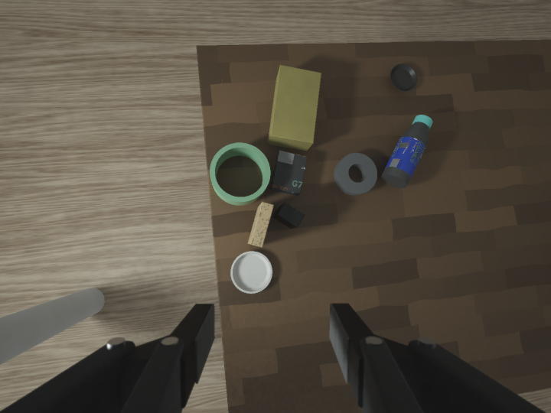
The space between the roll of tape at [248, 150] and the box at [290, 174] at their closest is 0.7cm.
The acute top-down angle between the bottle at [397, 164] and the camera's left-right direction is 61°.
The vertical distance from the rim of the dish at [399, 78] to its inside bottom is 0.6cm.
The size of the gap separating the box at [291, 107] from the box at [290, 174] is 1.3cm.
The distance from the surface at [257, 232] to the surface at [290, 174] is 12.5cm.
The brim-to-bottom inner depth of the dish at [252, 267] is 0.8cm.
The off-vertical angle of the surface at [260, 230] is 90°.
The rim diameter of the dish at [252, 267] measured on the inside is 6.0cm.
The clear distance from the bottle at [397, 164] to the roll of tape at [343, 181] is 0.8cm.
